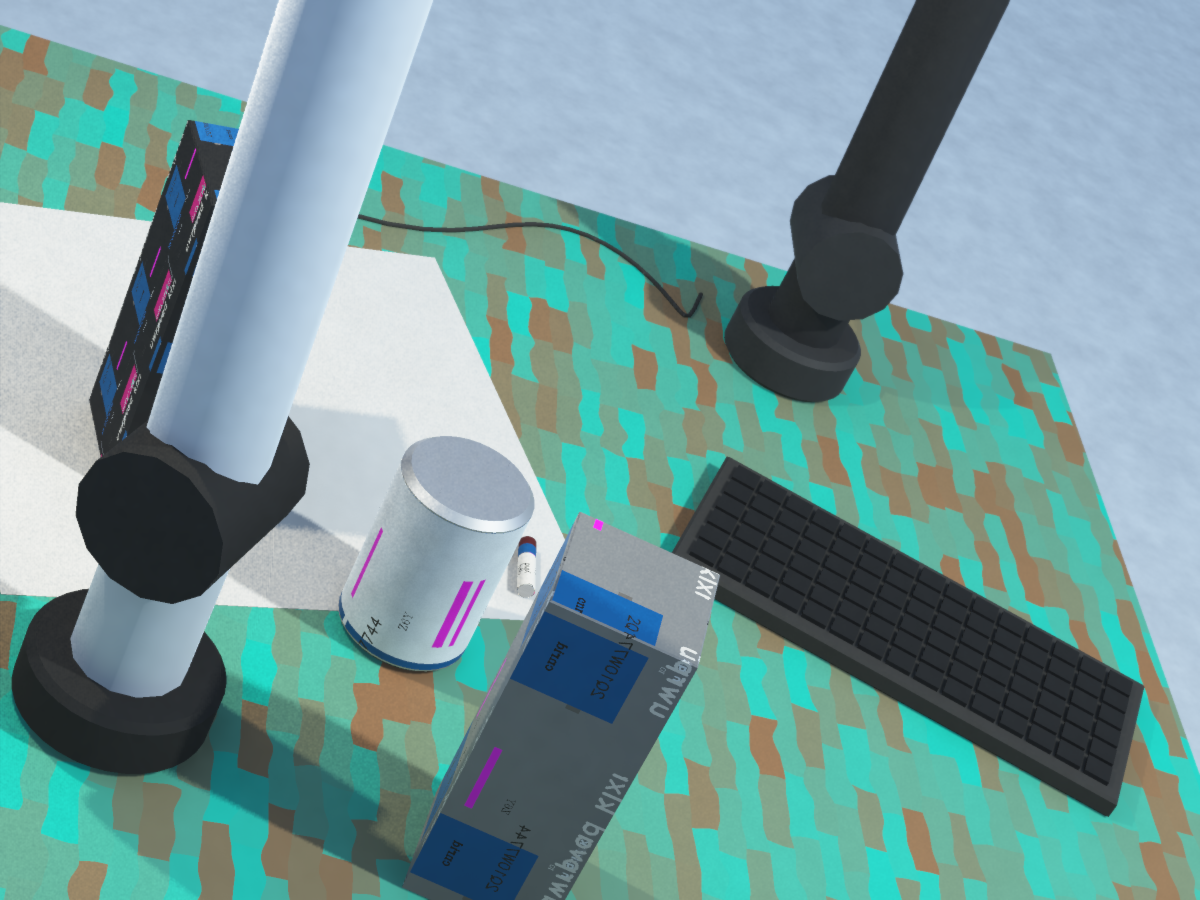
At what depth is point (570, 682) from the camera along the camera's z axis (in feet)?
3.73

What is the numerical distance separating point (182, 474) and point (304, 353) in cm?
7.6

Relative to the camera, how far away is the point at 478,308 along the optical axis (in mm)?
1650

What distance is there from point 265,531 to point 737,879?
1.096 ft

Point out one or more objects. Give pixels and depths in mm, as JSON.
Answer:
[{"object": "box", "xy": [566, 720], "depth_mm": 1150}]

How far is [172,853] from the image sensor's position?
1183 mm

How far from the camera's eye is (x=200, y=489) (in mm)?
1111

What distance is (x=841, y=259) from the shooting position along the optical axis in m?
1.65

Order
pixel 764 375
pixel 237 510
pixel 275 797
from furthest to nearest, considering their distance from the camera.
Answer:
pixel 764 375 > pixel 275 797 > pixel 237 510

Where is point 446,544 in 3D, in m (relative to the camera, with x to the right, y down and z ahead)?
(-0.079, 0.048, 1.291)

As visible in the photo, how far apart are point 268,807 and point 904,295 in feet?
8.99

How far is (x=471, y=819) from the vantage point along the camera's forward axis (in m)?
1.19

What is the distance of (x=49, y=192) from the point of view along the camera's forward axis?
1561 mm

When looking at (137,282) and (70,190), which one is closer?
(137,282)

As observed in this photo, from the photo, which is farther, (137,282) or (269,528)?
(137,282)

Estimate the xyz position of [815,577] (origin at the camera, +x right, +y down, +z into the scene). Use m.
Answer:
(0.132, 0.078, 1.539)

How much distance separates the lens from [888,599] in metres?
1.55

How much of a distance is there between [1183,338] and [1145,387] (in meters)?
0.23
